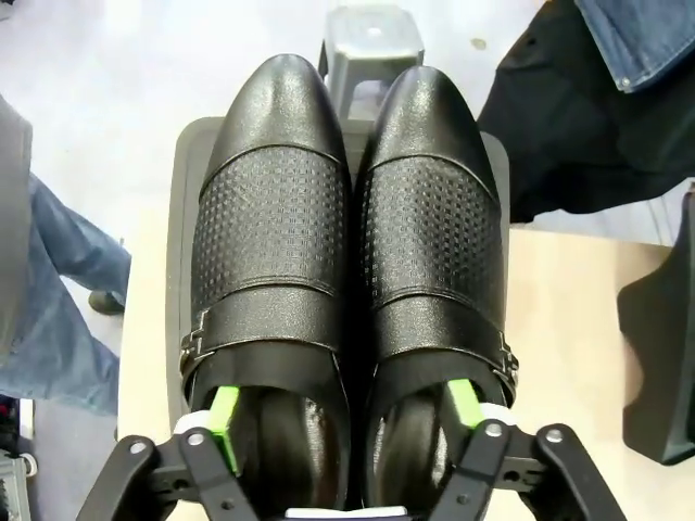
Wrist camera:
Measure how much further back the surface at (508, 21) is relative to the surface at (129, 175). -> 0.32m
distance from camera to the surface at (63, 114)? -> 1.23m
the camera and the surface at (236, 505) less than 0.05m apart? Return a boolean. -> False
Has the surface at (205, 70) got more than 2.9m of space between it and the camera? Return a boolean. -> False
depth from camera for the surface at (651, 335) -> 0.30m
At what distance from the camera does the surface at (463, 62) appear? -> 1.38m
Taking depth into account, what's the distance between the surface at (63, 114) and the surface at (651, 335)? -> 1.86m
